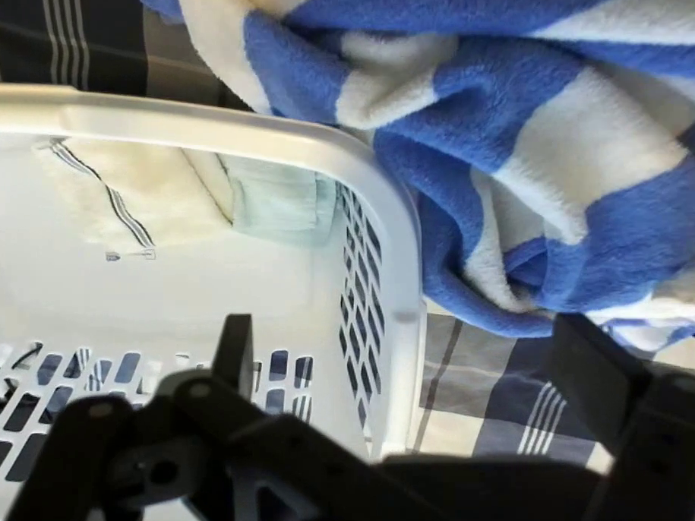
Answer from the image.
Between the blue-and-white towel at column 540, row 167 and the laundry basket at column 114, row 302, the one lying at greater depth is the laundry basket.
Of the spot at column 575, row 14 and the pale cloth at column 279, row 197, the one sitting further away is the pale cloth at column 279, row 197.
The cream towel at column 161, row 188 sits 23 in from the camera.
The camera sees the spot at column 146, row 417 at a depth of 4 in.
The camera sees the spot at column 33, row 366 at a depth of 26 in.
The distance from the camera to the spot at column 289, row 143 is 14 in.
